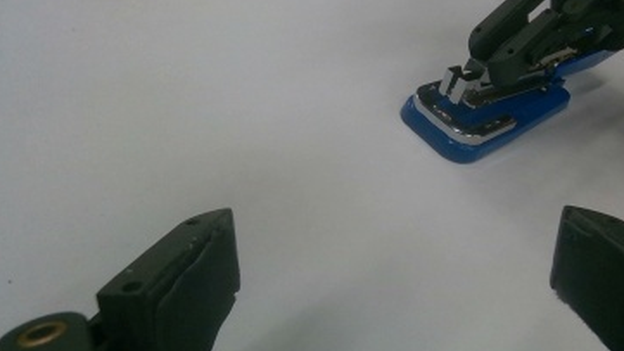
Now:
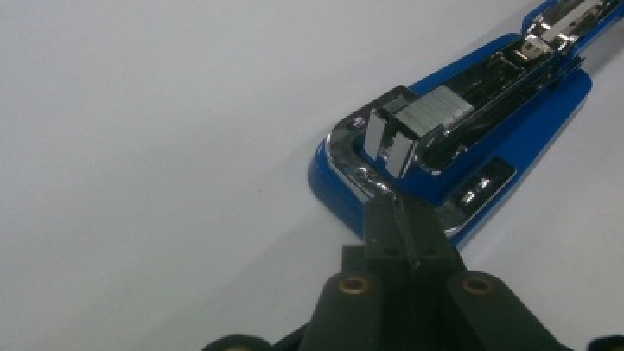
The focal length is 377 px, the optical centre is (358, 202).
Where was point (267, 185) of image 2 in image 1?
[377, 114]
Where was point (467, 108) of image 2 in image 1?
[491, 81]
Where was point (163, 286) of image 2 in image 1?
[328, 142]
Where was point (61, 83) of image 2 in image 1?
[267, 53]
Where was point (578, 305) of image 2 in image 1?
[545, 194]
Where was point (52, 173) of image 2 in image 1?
[269, 89]
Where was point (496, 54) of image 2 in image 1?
[510, 64]
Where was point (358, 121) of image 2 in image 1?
[432, 85]
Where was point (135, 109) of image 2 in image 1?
[306, 70]
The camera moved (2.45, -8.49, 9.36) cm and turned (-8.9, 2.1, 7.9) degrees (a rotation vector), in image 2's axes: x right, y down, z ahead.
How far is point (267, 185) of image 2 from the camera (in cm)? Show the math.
In image 1: (377, 114)
Lens distortion: small
Without the rotation = (377, 114) rotated by (8.9, -2.1, -7.9) degrees = (347, 49)
Parallax in y = 49 - 185 = -136 px
Pixels from centre = 49 - 202 = -153 px
Depth = (focal length * move down - pixels from centre * move ahead) / parallax = (377 * (-8.49) - (-153) * 9.36) / (-136) = (-3200.73 - (-1432.08)) / (-136) = -1768.65 / (-136) = 13.0 cm
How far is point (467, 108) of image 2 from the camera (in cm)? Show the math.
In image 1: (491, 81)
Lens distortion: small
Without the rotation = (491, 81) rotated by (8.9, -2.1, -7.9) degrees = (461, -3)
Parallax in y = -3 - 108 = -111 px
Pixels from centre = -3 - 202 = -205 px
Depth = (focal length * move down - pixels from centre * move ahead) / parallax = (377 * (-8.49) - (-205) * 9.36) / (-111) = (-3200.73 - (-1918.8)) / (-111) = -1281.93 / (-111) = 11.5 cm
